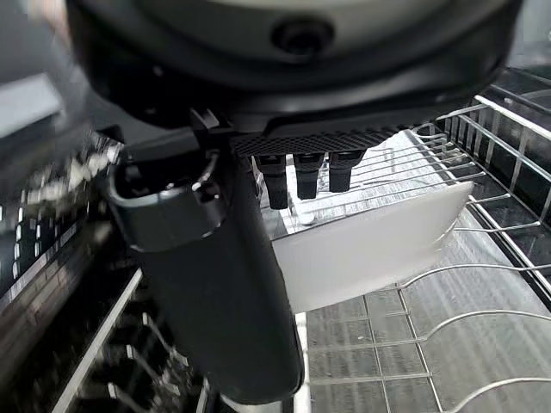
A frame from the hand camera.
- the spot at (296, 262) depth: 128 mm
- the spot at (300, 383) depth value: 108 mm
- estimated depth of the spot at (168, 239): 63 mm
- the spot at (76, 391) depth estimate: 148 mm
